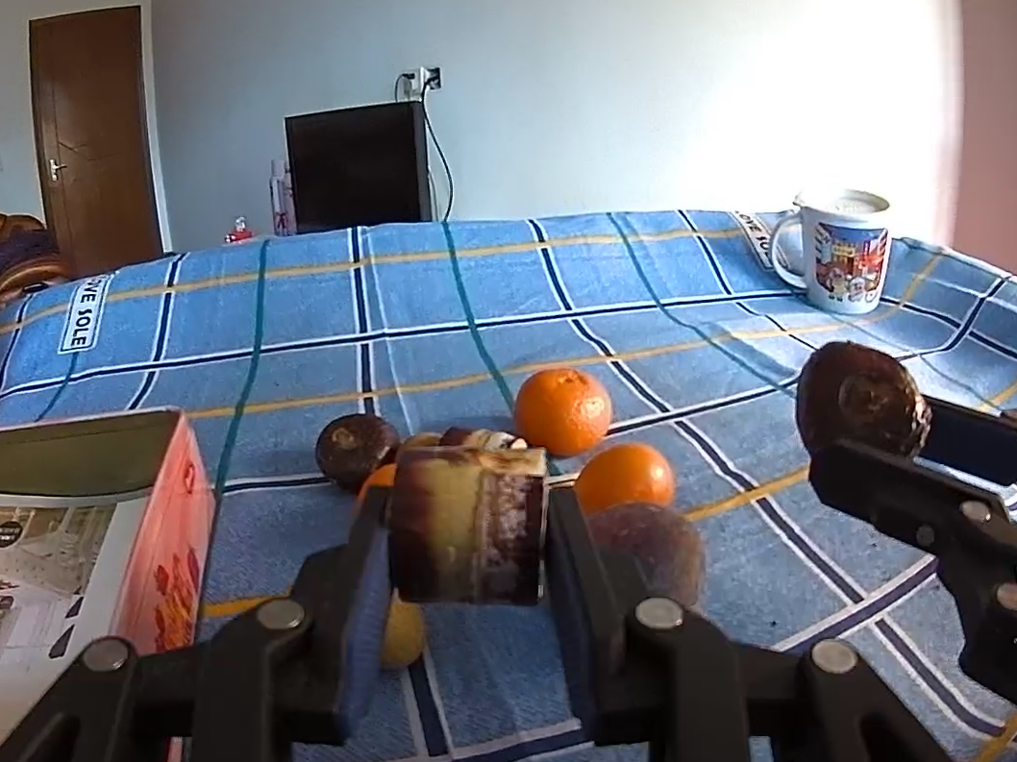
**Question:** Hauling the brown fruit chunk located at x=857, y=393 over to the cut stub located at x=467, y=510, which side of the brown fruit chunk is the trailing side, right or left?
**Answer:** right

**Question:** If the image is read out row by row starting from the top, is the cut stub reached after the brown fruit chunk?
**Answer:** yes

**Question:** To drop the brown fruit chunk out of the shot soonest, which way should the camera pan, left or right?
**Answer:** left

